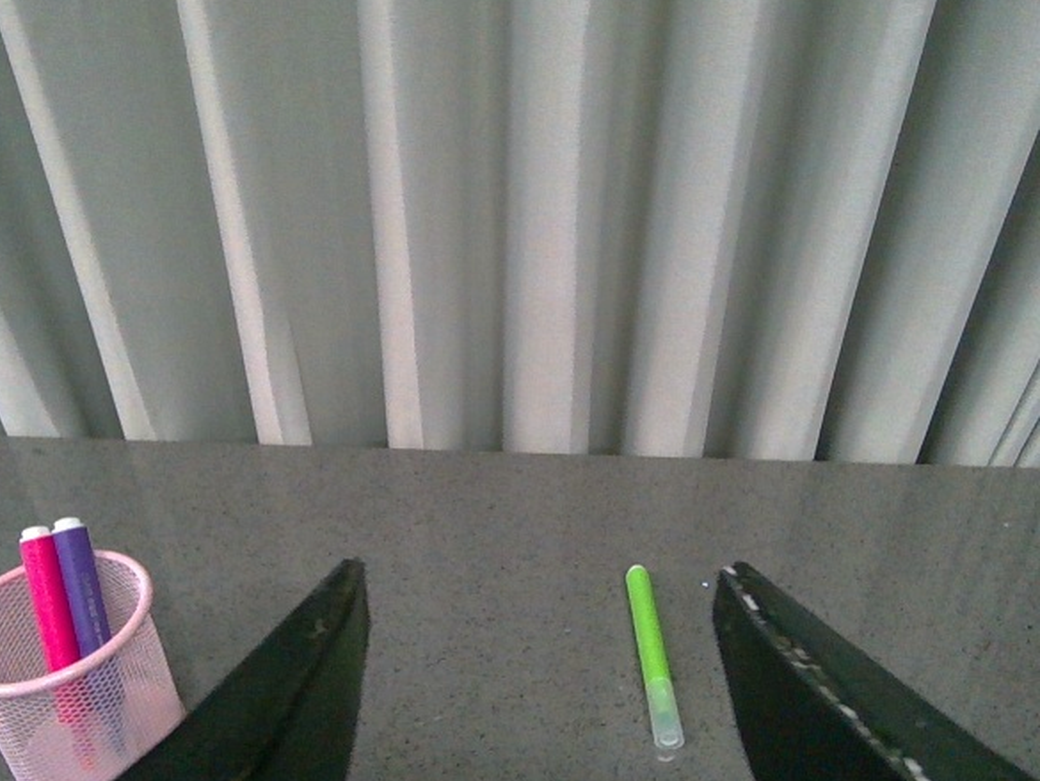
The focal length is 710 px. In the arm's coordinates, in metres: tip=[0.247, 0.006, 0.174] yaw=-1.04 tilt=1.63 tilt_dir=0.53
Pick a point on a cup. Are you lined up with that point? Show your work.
Cup: at (54, 707)
Going straight down, the gripper lands: below the picture
Offset right in the picture ≈ -0.194 m
Offset up in the picture ≈ 0.137 m
Picture right, in the arm's axes = (cos(yaw), sin(yaw)) = (cos(-1.04), sin(-1.04)) = (0.506, -0.862)
Picture up, in the arm's axes = (-sin(yaw), cos(yaw)) = (0.862, 0.506)
Move = offset right · picture right + offset up · picture up = -0.194 · (0.506, -0.862) + 0.137 · (0.862, 0.506) = (0.020, 0.237) m
New position = tip + move = (0.247, 0.006) + (0.020, 0.237) = (0.267, 0.243) m
Distance to move = √(0.020² + 0.237²) = 0.238 m
Lined up (within 0.02 m)? 0.238 ≥ 0.02, so no
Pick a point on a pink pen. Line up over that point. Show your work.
Pink pen: at (43, 600)
Going straight down, the gripper lands: below the picture
Offset right in the picture ≈ -0.220 m
Offset up in the picture ≈ 0.185 m
Picture right, in the arm's axes = (cos(yaw), sin(yaw)) = (cos(-1.04), sin(-1.04)) = (0.506, -0.862)
Picture up, in the arm's axes = (-sin(yaw), cos(yaw)) = (0.862, 0.506)
Move = offset right · picture right + offset up · picture up = -0.220 · (0.506, -0.862) + 0.185 · (0.862, 0.506) = (0.048, 0.283) m
New position = tip + move = (0.247, 0.006) + (0.048, 0.283) = (0.295, 0.289) m
Distance to move = √(0.048² + 0.283²) = 0.287 m
Lined up before the move (within 0.02 m)? 0.287 ≥ 0.02, so no
